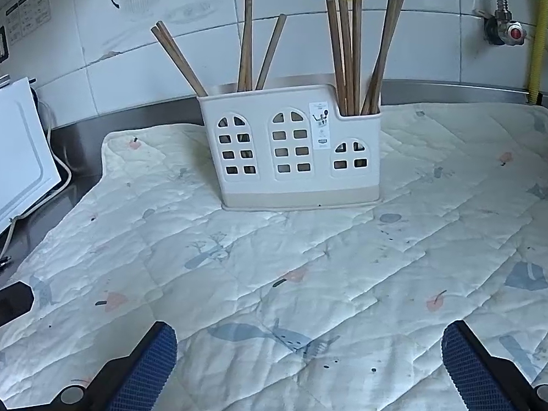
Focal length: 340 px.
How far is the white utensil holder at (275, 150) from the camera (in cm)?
37.8
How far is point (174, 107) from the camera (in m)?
0.511
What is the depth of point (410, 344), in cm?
22.7
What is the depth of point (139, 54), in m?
0.482
